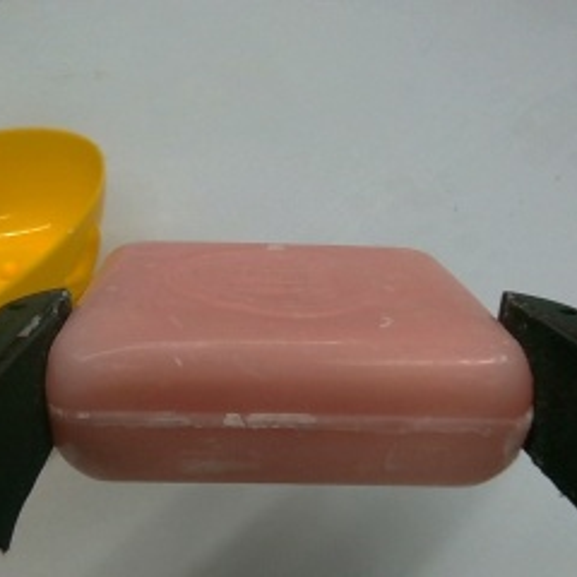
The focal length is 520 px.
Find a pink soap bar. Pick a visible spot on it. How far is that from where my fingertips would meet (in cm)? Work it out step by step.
Where the fingertips would meet: at (275, 323), depth ≈ 11.4 cm
Pink soap bar: at (263, 364), depth ≈ 7.5 cm
Ahead = object depth - fingertip depth = 7.5 - 11.4 = -3.9 cm
Right of the fingertips ≈ -0.5 cm
Down from the fingertips ≈ 0.3 cm
Total distance = √(ahead² + right² + down²) = √((-3.9)² + (-0.5)² + 0.3²) = 3.9 cm
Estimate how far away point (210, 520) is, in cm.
16.1
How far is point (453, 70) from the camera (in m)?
0.284
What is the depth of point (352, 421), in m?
0.076
